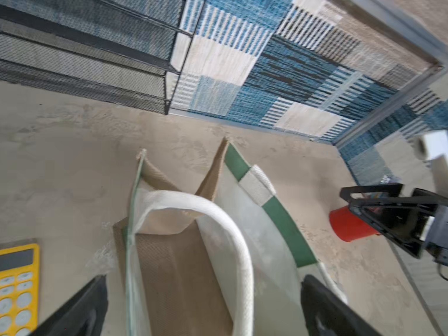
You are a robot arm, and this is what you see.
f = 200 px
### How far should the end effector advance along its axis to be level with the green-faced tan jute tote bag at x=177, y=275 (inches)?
About 7.1 in.

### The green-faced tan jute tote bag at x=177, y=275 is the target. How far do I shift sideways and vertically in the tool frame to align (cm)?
Left by 5.2 cm, then down by 23.4 cm.

